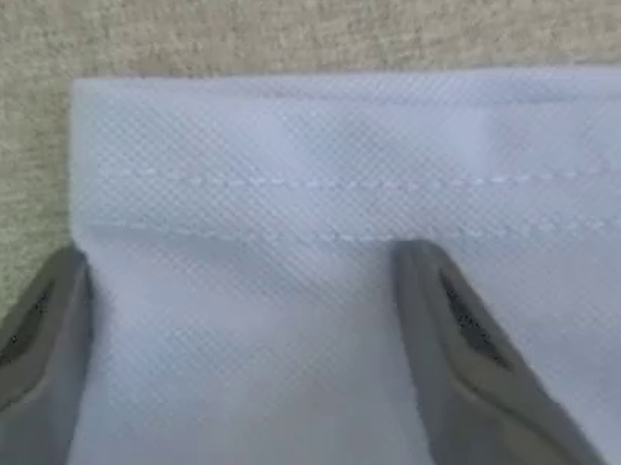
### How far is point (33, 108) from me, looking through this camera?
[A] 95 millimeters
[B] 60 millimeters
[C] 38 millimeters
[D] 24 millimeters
[A]

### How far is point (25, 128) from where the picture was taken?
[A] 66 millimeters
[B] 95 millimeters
[B]

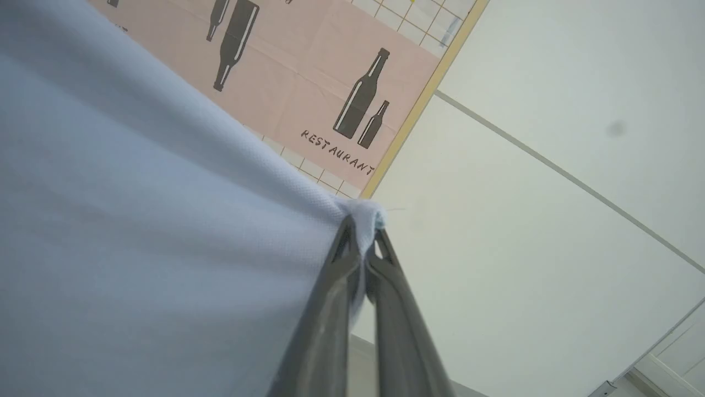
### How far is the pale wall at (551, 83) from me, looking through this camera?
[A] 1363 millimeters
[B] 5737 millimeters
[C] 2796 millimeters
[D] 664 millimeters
[D]

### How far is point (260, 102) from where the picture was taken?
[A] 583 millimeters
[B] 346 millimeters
[A]

